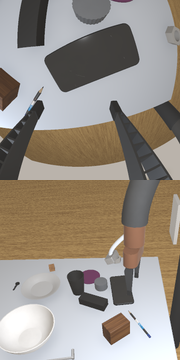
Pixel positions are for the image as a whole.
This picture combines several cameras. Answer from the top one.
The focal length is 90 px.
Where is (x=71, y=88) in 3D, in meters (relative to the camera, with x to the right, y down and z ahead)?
(-0.034, -0.002, 0.161)

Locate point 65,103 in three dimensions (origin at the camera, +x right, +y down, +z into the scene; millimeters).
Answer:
(-52, 30, 188)

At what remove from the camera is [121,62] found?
0.462 feet

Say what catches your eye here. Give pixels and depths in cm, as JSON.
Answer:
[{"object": "cap", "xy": [91, 6], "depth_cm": 7.9}, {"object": "nut", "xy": [170, 36], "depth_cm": 10.7}, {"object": "phone", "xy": [93, 57], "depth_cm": 13.6}, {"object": "pencil", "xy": [34, 100], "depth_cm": 17.4}, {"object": "block", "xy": [32, 19], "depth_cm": 8.1}]

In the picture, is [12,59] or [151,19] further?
[12,59]

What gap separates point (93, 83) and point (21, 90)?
0.169 metres

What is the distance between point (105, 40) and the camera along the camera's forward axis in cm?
12.3

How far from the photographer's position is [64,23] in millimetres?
113

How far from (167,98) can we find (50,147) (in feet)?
8.768

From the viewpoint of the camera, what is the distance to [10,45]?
116 mm

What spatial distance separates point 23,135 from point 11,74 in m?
0.167

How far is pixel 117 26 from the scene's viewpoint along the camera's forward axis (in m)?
0.111

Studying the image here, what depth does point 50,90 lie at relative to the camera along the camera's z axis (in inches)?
6.71

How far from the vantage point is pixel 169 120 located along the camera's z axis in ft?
0.919

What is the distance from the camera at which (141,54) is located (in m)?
0.142

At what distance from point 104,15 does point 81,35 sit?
0.169ft

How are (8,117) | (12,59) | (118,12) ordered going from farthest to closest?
(8,117) > (12,59) > (118,12)
